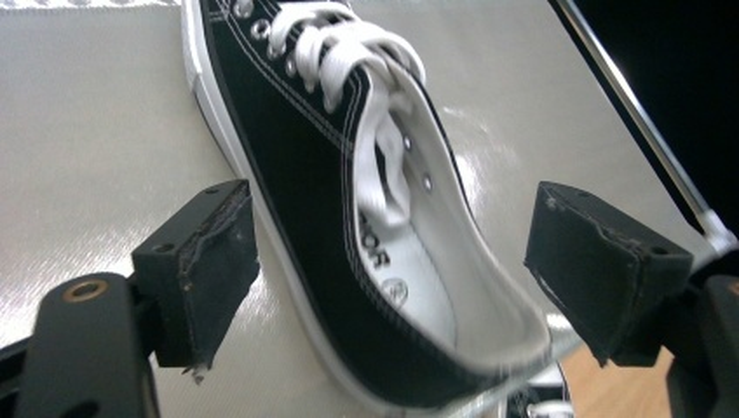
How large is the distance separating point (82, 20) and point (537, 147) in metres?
0.509

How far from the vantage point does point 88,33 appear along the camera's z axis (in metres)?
0.360

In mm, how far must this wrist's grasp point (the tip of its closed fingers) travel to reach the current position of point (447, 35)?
445

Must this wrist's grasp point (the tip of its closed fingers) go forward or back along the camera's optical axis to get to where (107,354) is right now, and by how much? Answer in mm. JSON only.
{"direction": "back", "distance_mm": 53}

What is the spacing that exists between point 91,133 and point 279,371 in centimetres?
27.0

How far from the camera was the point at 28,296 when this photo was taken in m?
0.282

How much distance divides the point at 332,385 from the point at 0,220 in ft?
0.976

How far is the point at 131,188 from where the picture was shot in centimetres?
33.1

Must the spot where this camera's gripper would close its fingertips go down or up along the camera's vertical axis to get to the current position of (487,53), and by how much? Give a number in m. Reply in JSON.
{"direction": "up", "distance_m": 0.202}

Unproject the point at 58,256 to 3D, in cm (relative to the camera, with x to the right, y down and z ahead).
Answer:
(-24.6, 3.8, 29.6)

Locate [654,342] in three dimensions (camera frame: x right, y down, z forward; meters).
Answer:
(0.057, 0.027, 0.076)

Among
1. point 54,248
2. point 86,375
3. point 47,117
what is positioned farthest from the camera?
point 47,117

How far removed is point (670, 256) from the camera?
0.226 ft

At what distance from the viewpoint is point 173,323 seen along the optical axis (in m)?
0.073

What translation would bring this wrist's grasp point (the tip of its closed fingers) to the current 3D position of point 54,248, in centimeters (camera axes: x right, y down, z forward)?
(-25.5, 3.6, 19.1)

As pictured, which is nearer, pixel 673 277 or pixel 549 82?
pixel 673 277

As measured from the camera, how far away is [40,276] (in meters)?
0.289

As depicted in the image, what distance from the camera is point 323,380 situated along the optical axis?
330 millimetres

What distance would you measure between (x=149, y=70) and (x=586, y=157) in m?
0.520

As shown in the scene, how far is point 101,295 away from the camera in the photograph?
2.60 inches

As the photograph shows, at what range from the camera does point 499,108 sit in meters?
0.469

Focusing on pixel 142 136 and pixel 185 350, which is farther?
pixel 142 136

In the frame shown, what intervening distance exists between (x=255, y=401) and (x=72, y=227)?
207mm

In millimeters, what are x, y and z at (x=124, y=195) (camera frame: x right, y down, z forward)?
(-214, -12, 328)

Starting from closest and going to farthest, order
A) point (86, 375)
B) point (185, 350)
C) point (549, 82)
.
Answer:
point (86, 375), point (185, 350), point (549, 82)

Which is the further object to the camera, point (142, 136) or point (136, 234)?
point (142, 136)

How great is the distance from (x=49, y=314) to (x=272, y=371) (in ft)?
0.937
